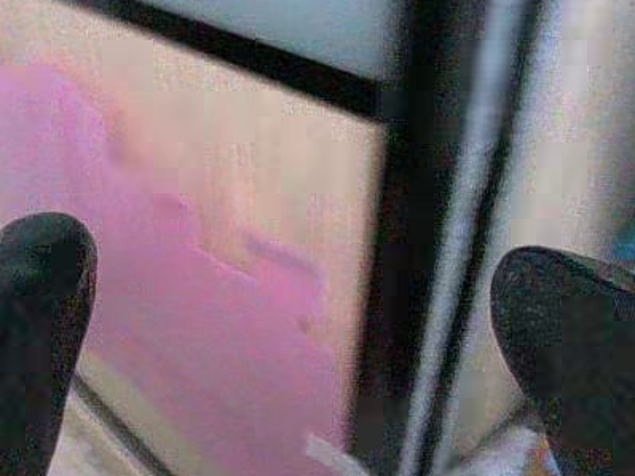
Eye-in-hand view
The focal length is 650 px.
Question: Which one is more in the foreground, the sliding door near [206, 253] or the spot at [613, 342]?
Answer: spot at [613, 342]

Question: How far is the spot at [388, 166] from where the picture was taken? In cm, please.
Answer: 29.7

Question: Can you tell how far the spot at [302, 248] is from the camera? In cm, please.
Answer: 36.6

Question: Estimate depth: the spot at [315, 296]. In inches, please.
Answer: 15.0

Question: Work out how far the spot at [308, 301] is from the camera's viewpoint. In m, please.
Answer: 0.389

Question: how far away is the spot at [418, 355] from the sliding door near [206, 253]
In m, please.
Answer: 0.167

